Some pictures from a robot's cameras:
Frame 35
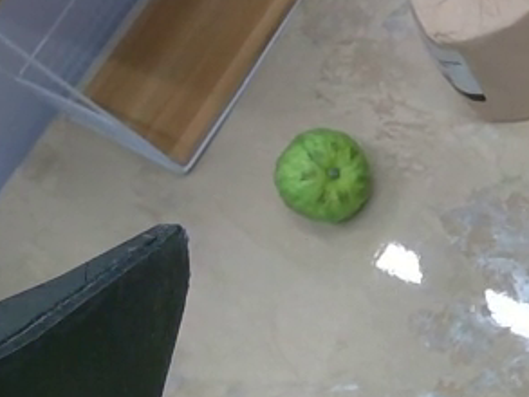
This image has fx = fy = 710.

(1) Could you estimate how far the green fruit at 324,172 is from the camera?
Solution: 53.9 cm
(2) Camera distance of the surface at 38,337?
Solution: 9.6 cm
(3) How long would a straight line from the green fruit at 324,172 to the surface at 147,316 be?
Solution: 41.4 cm
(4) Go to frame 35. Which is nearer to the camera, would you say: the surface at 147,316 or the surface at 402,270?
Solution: the surface at 147,316
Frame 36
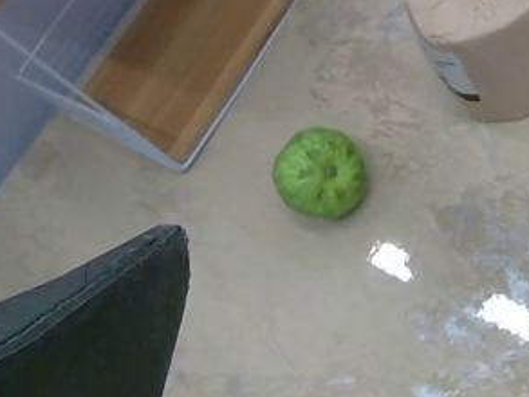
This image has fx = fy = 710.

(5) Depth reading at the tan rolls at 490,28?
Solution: 46.6 cm
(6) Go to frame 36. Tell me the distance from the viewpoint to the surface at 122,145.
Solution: 77.0 cm
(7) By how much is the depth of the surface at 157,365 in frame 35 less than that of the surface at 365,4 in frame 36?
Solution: 54.5 cm
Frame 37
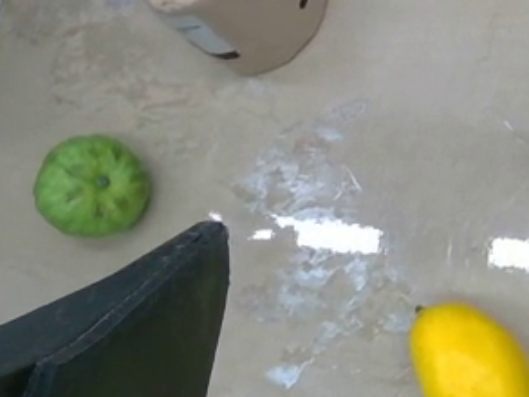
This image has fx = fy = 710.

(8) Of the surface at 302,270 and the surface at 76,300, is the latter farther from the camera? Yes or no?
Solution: no
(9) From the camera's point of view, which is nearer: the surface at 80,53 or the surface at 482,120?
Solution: the surface at 482,120
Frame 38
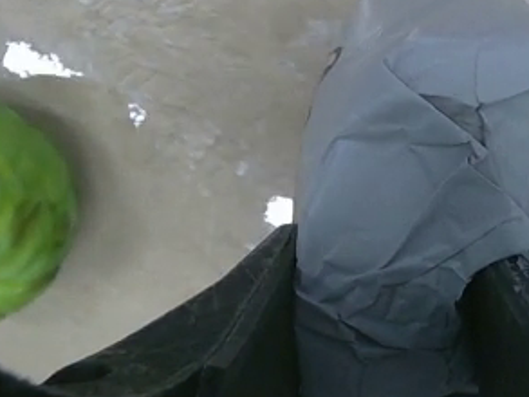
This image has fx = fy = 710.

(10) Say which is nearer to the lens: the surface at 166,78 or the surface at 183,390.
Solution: the surface at 183,390
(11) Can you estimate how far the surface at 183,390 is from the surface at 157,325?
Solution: 3.0 cm
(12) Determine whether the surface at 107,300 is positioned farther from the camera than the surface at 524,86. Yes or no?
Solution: yes
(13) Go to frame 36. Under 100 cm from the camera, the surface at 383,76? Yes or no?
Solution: yes
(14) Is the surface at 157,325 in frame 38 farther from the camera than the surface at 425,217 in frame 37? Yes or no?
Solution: no
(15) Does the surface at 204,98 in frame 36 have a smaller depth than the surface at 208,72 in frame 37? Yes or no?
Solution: no
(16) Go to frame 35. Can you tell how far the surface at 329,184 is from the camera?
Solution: 53.9 cm
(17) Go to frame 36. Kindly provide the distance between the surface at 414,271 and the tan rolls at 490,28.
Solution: 19.5 cm
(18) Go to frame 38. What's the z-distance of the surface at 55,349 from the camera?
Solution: 28.3 cm
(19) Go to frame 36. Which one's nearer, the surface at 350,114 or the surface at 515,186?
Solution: the surface at 515,186
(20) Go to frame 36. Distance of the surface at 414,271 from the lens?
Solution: 54.4 cm
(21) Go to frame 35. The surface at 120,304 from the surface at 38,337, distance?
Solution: 2.4 cm
